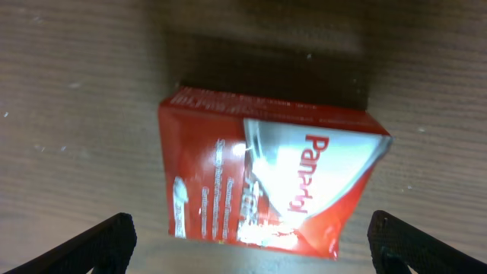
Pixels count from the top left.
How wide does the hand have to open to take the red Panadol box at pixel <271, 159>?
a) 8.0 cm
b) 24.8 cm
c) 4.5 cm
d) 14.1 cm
a
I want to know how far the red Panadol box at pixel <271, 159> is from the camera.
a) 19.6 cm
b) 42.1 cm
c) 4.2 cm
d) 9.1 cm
d
